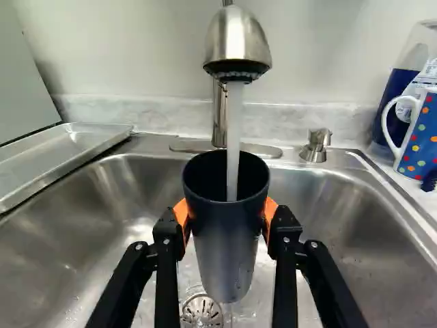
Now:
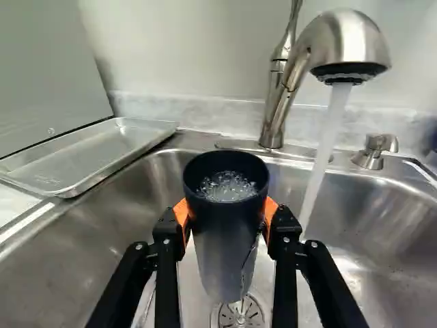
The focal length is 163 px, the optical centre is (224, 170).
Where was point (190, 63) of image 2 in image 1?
[140, 64]
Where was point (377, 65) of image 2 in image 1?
[257, 63]
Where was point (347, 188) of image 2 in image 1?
[296, 182]
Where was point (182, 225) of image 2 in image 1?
on the gripper
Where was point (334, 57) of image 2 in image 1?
[218, 54]
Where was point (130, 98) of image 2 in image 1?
[80, 101]
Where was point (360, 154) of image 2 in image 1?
[305, 148]
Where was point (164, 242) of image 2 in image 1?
on the gripper
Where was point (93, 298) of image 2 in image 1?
[40, 317]
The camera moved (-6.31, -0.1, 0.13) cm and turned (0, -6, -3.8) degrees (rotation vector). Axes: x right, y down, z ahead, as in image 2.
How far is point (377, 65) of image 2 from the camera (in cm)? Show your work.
Same point in image 1: (257, 63)
Lens distortion: too large to triangulate
Estimated depth ≈ 10.4 cm
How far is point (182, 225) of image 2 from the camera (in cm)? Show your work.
Same point in image 1: it moves with the camera, so can't triangulate
Estimated depth ≈ 13.5 cm
